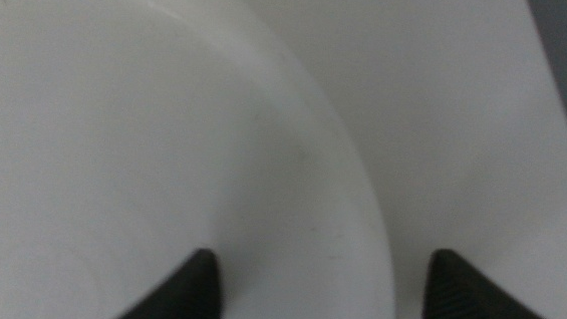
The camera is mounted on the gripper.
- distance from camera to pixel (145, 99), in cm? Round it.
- Approximately 12 cm
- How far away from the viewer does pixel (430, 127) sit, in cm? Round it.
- Approximately 12 cm
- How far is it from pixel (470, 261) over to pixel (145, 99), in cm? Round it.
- Approximately 10 cm
